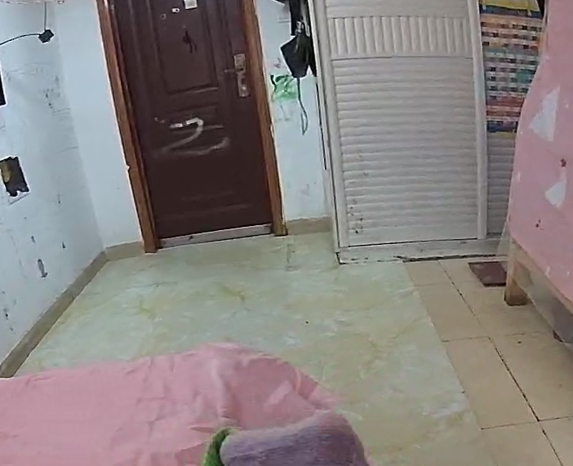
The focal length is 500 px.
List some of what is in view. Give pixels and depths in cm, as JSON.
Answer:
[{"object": "pink cotton sheet", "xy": [97, 457], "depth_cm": 26.5}]

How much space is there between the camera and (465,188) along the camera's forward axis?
2413 mm

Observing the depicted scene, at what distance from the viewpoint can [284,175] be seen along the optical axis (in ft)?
9.966

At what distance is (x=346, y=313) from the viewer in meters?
2.027

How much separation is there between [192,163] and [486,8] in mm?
1886

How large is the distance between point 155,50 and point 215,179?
35.73 inches

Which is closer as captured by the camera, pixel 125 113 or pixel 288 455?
pixel 288 455

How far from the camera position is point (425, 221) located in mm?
2485

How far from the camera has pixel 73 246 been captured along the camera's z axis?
8.887 ft

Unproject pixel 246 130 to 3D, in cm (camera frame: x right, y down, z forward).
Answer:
(-23.4, -62.9, 297.9)

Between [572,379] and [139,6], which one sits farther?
[139,6]

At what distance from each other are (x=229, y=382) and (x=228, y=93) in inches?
109.17

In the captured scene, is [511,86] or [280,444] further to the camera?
[511,86]

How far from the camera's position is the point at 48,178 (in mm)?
2519

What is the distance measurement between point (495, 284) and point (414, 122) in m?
0.849

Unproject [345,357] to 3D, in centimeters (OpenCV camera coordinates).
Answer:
(21.1, 43.7, 172.6)

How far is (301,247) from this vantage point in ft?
9.273

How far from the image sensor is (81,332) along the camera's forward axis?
218.4 cm
